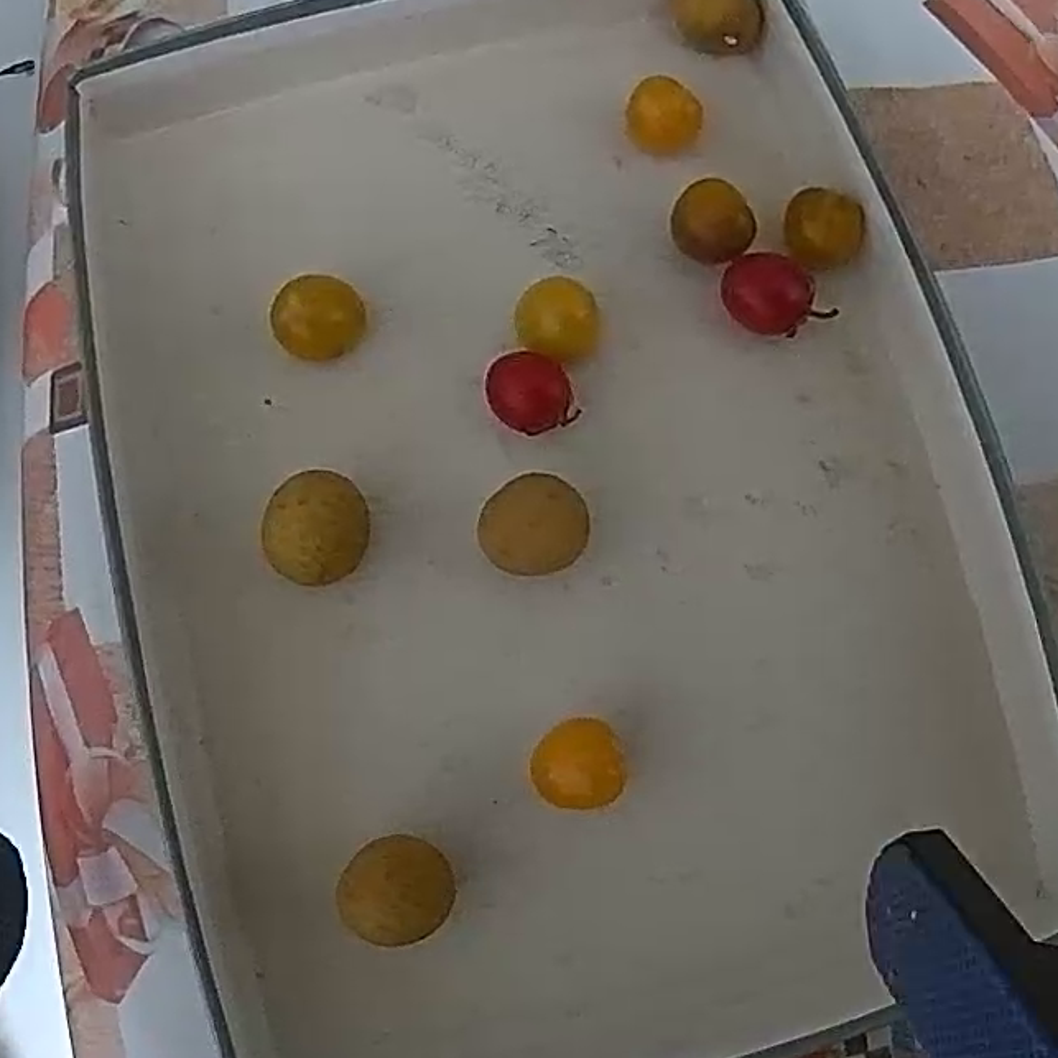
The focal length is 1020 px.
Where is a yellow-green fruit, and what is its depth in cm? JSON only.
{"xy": [316, 519], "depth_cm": 23.6}
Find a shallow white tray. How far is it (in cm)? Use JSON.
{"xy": [802, 614], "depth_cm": 24.4}
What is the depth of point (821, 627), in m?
0.243
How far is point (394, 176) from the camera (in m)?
0.277
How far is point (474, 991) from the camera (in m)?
0.231
